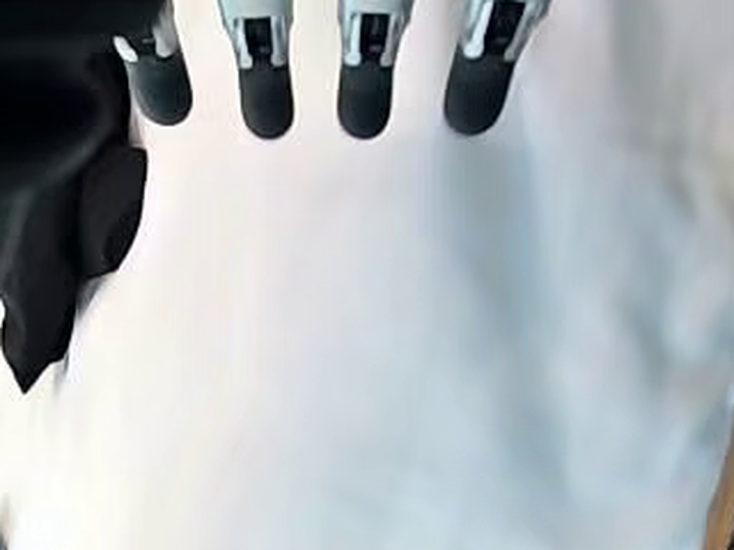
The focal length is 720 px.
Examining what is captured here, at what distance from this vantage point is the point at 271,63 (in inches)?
6.40

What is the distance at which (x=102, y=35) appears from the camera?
6.2 centimetres

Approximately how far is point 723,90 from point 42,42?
0.892 ft

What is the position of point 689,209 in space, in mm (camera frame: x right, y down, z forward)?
(113, -24, 277)

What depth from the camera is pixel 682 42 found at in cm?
27.1

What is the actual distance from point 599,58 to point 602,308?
0.088 m

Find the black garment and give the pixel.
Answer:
(63,260)

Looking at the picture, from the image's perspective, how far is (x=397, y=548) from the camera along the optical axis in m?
0.276

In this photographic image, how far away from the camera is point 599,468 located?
0.914ft

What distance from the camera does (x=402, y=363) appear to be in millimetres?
270

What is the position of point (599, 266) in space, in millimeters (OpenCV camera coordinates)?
(81, -3, 271)

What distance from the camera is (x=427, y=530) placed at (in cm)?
27.5

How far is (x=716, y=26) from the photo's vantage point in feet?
0.897
